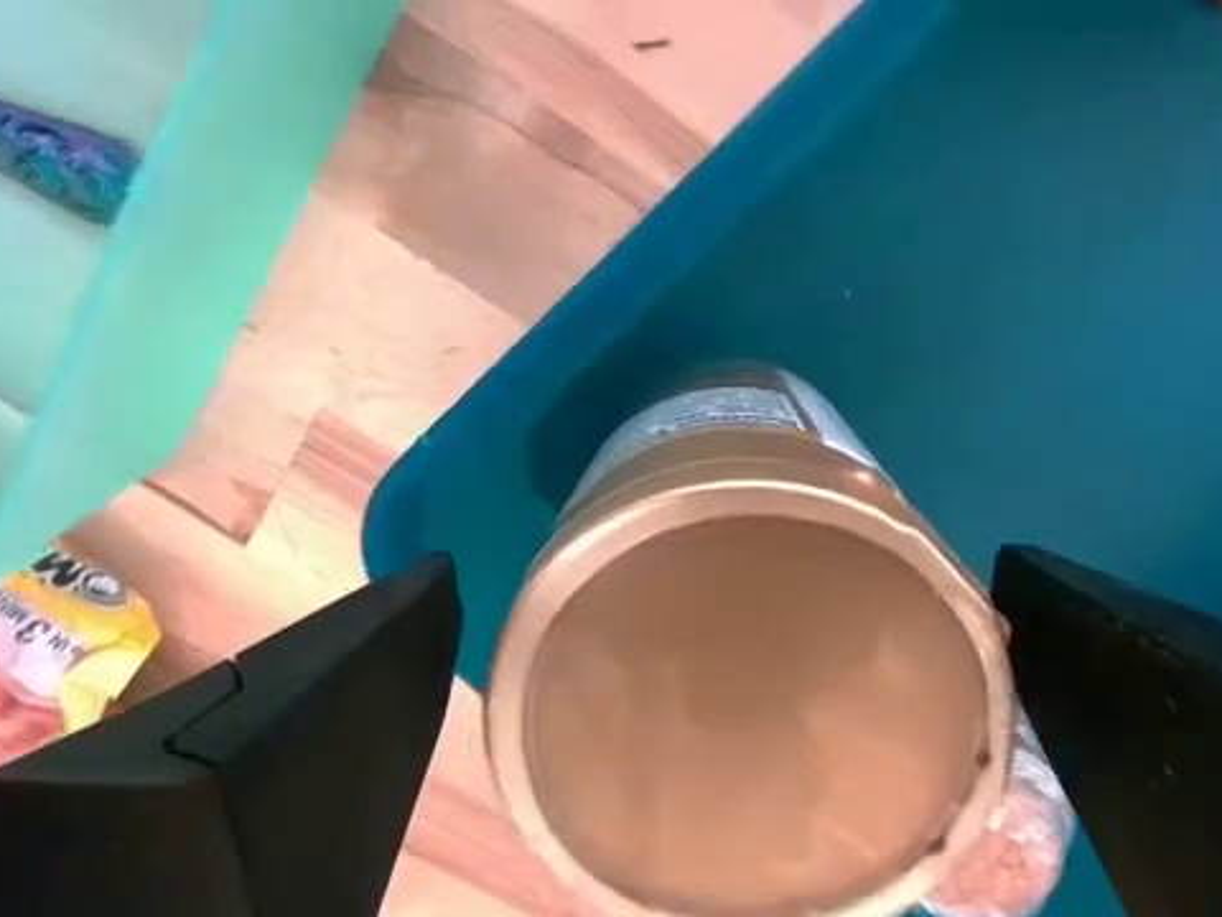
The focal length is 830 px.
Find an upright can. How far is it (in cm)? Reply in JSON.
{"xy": [737, 689], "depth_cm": 8.9}
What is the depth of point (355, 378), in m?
0.198
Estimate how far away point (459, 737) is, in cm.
22.0
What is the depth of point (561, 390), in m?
0.196
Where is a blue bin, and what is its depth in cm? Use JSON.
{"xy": [1185, 281], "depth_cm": 18.4}
